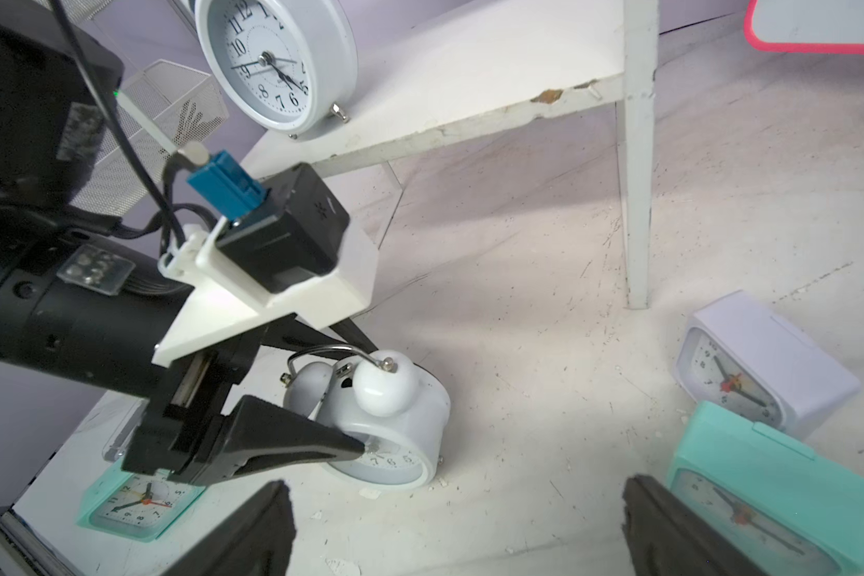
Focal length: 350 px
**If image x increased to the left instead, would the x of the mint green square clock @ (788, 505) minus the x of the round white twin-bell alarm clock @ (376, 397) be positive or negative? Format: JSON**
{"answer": "negative"}

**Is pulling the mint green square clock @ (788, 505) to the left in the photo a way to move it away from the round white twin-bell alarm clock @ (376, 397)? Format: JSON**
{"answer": "no"}

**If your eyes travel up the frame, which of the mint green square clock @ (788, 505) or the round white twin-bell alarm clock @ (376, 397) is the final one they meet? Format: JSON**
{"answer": "the round white twin-bell alarm clock"}

